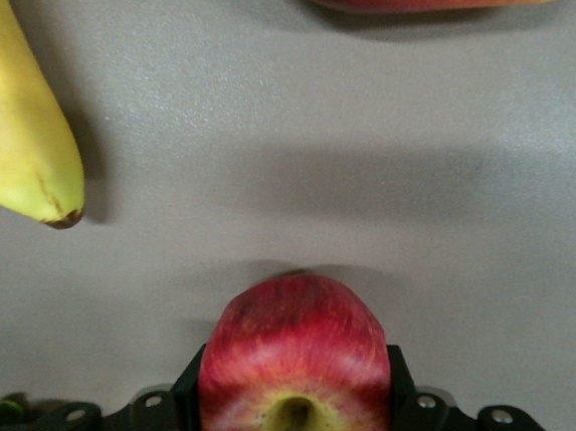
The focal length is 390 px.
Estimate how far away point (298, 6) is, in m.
0.151
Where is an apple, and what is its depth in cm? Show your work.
Position in the image: (296, 370)
Edges: (200, 369), (389, 369)
Size in the image = 389 − 200 = 189 px
True size ≈ 5.9 cm
Distance = focal length × true size / size in the image = 390 × 5.9 / 189 = 12.2 cm
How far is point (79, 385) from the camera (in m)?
0.181
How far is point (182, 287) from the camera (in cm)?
17.3
